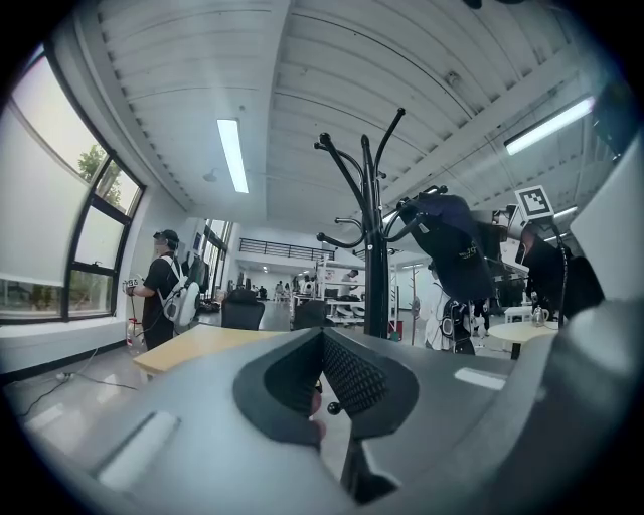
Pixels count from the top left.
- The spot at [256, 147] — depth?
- 141.4 centimetres.
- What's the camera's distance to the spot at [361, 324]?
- 308.2 centimetres.
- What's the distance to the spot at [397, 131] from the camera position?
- 122.7 centimetres.
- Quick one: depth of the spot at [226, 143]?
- 110.5 centimetres.
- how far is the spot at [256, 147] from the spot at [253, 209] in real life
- 169.1 centimetres.
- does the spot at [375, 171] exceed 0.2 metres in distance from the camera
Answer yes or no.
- Yes.
